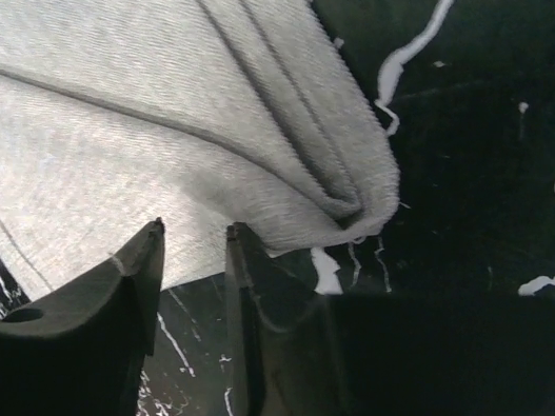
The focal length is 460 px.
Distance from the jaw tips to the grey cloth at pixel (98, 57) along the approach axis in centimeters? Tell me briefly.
5.7 centimetres ahead.
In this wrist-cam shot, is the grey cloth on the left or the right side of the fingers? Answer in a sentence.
It's left for the grey cloth.
